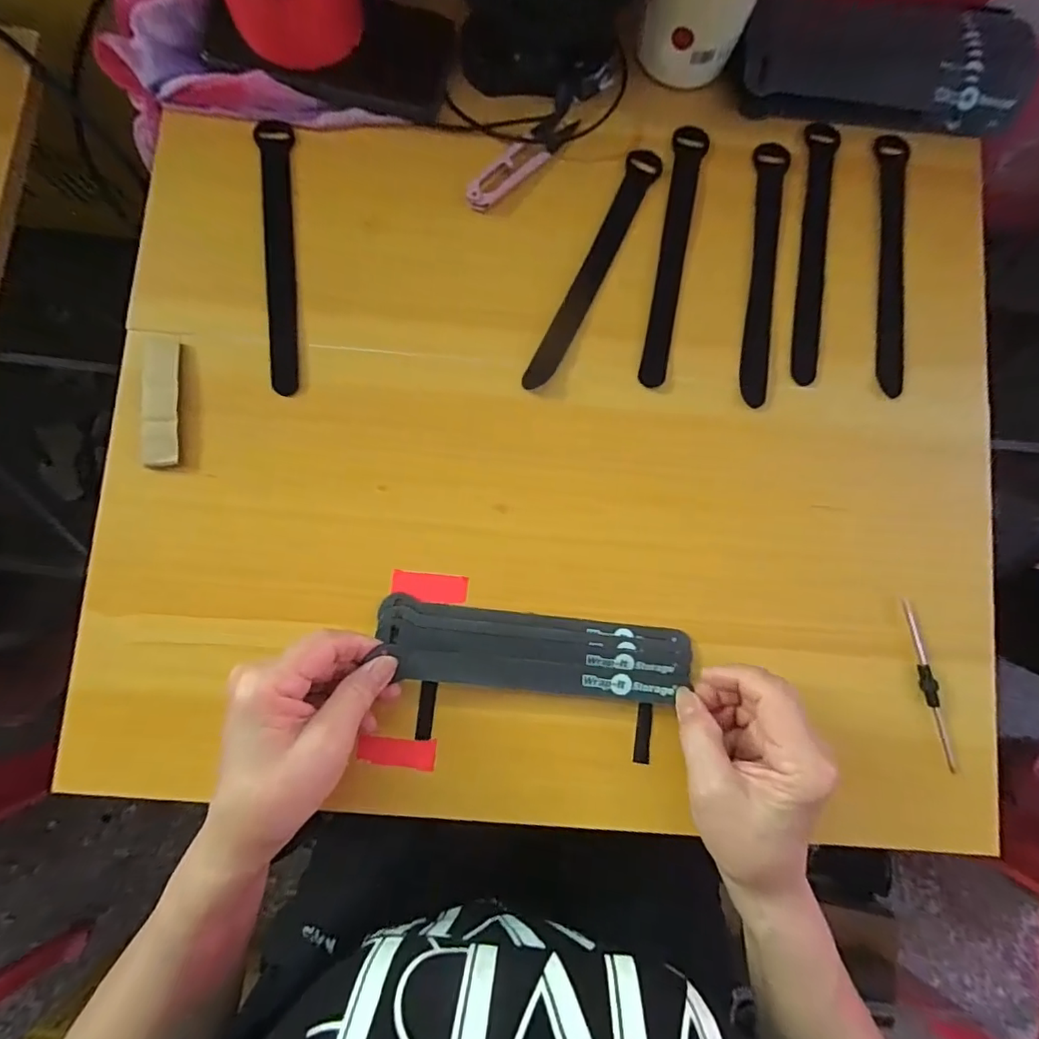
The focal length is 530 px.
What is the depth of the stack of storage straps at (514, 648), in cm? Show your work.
Opposite edges: (374, 634), (691, 665)
Physical size ~ 20.3 cm
Size in the image = sqrt((691 - 374)**2 + (665 - 634)**2) = 319 px
Distance from the camera = focal length * physical size / size in the image = 530 * 20.3 / 319 = 33.7 cm
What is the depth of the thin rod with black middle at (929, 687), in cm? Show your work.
Opposite edges: (902, 603), (957, 771)
Physical size ~ 11.3 cm
Size in the image = sqrt((957 - 902)**2 + (771 - 603)**2) = 177 px
Distance from the camera = focal length * physical size / size in the image = 530 * 11.3 / 177 = 33.8 cm
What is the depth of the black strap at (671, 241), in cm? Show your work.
Opposite edges: (692, 127), (654, 389)
Physical size ~ 18.4 cm
Size in the image = sqrt((692 - 654)**2 + (389 - 127)**2) = 265 px
Distance from the camera = focal length * physical size / size in the image = 530 * 18.4 / 265 = 36.8 cm
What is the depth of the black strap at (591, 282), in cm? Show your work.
Opposite edges: (651, 150), (531, 391)
Physical size ~ 18.6 cm
Size in the image = sqrt((651 - 531)**2 + (391 - 150)**2) = 269 px
Distance from the camera = focal length * physical size / size in the image = 530 * 18.6 / 269 = 36.6 cm
